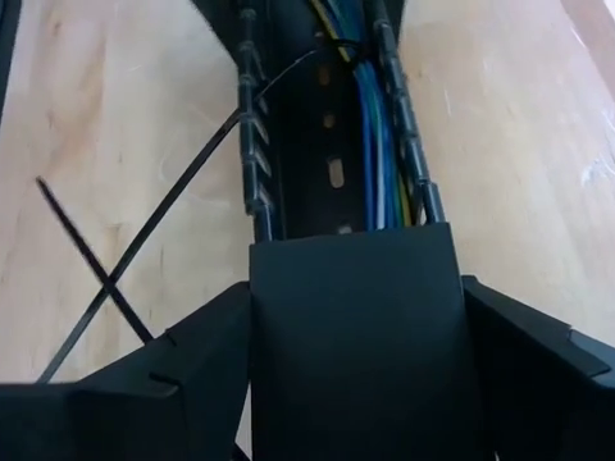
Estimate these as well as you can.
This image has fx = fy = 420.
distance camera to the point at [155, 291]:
5.9 inches
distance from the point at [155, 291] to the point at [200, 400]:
3.5 inches
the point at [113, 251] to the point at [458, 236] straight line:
5.0 inches
